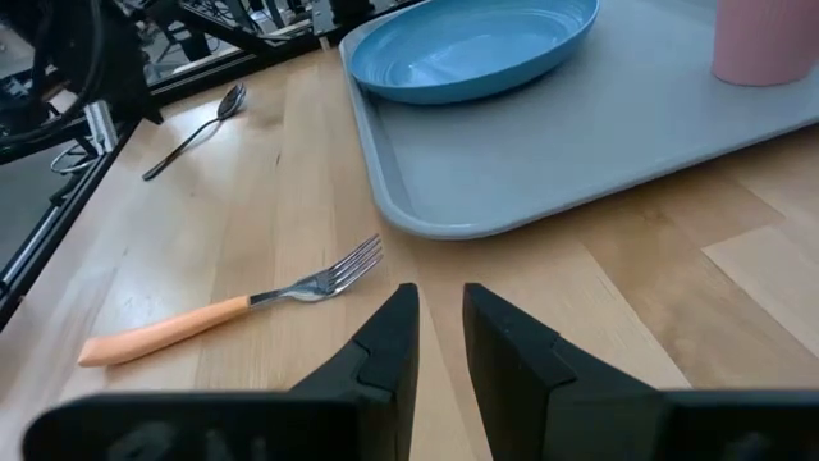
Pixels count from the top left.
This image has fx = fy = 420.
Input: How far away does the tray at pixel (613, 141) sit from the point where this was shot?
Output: 29.0 cm.
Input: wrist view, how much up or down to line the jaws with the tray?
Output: Up by 1.2 cm.
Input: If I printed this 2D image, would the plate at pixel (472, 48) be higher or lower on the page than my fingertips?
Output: Higher.
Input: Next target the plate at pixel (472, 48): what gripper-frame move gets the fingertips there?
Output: Right by 6.0 cm, up by 8.3 cm and forward by 40.1 cm.
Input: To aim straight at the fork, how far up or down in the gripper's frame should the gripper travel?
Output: Down by 8.4 cm.
